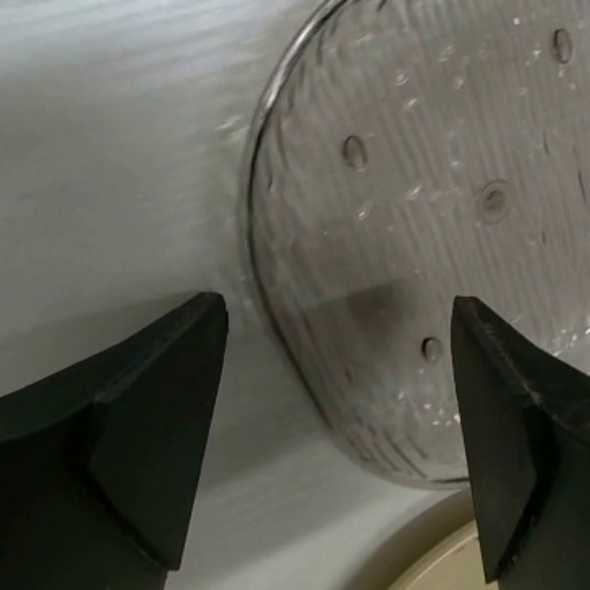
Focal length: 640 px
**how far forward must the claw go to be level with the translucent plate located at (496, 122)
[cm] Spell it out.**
Five centimetres.

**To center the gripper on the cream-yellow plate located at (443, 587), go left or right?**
Right.

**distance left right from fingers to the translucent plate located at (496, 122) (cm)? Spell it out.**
Four centimetres right.

